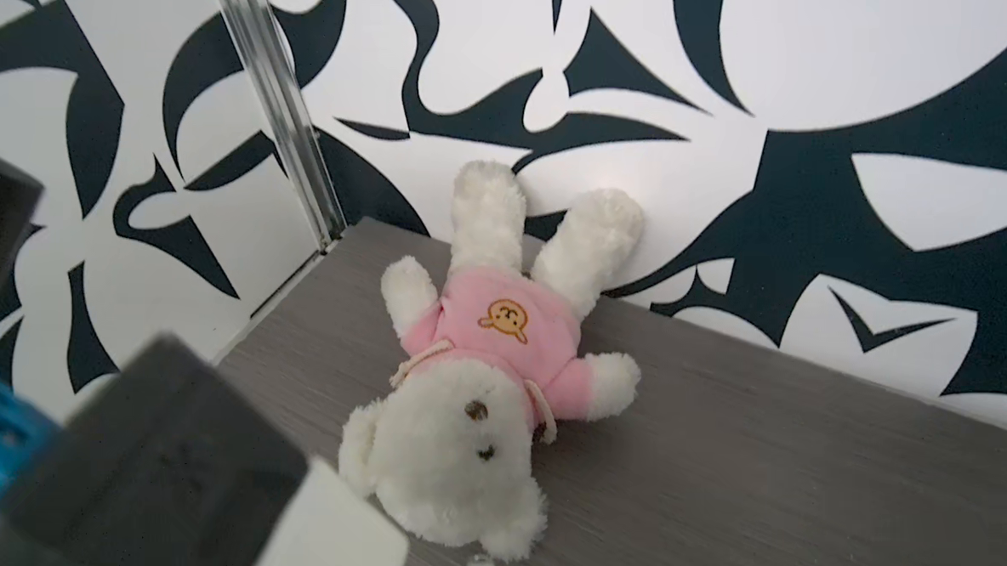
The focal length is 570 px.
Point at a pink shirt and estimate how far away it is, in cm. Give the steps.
Pixel: (505, 321)
Opposite edges: (428, 310), (590, 375)
Span in the image = sqrt((590 - 428)^2 + (375 - 310)^2) = 175 px
Actual span ≈ 13.4 cm
Depth = focal length * actual span / span in the image = 570 * 13.4 / 175 = 43.6 cm
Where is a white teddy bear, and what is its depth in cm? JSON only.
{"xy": [494, 375], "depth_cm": 38.9}
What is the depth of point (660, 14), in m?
0.40
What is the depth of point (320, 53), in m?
0.58
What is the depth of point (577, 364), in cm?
44.0
